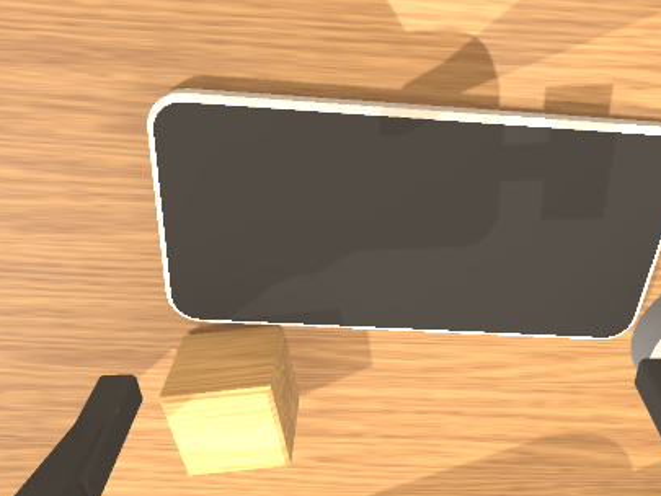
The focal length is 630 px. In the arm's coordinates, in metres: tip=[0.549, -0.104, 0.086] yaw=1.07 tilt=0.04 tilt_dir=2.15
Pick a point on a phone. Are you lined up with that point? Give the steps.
Phone: pixel (408, 214)
Where the gripper would land: (380, 227)
Error right in the picture ≈ 0.008 m
Error up in the picture ≈ 0.003 m
Picture right, in the arm's axes = (cos(yaw), sin(yaw)) = (cos(1.07), sin(1.07)) = (0.480, 0.877)
Picture up, in the arm's axes = (-sin(yaw), cos(yaw)) = (-0.877, 0.480)
Move = error right × picture right + error up × picture up = 0.008 × (0.480, 0.877) + 0.003 × (-0.877, 0.480) = (0.001, 0.008) m
Target = tip + move = (0.549, -0.104) + (0.001, 0.008) = (0.550, -0.096) m
Length of the move = √(0.001² + 0.008²) = 0.008 m
Lined up (within 0.02 m)? 0.008 < 0.02, so yes
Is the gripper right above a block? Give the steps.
Block: pixel (232, 400)
Where the gripper would land: (380, 227)
Error right in the picture ≈ -0.048 m
Error up in the picture ≈ -0.044 m
Picture right, in the arm's axes = (cos(yaw), sin(yaw)) = (cos(1.07), sin(1.07)) = (0.480, 0.877)
Picture up, in the arm's axes = (-sin(yaw), cos(yaw)) = (-0.877, 0.480)
Move = error right × picture right + error up × picture up = -0.048 × (0.480, 0.877) + (-0.044) × (-0.877, 0.480) = (0.016, -0.063) m
Target = tip + move = (0.549, -0.104) + (0.016, -0.063) = (0.565, -0.167) m
Length of the move = √(0.016² + (-0.063)²) = 0.065 m
Lined up (within 0.02 m)? 0.065 ≥ 0.02, so no
